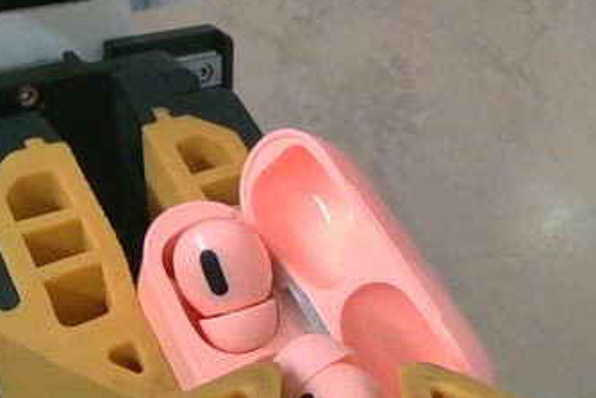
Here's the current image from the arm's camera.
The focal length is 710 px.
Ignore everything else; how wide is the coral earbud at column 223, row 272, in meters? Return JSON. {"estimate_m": 0.014}
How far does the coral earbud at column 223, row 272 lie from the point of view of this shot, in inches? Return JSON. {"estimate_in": 4.4}
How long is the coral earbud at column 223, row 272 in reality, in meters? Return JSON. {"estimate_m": 0.022}
